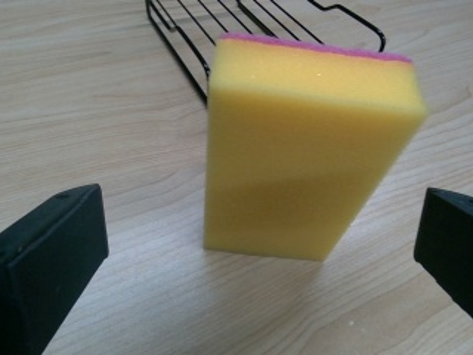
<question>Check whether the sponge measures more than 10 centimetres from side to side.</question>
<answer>No</answer>
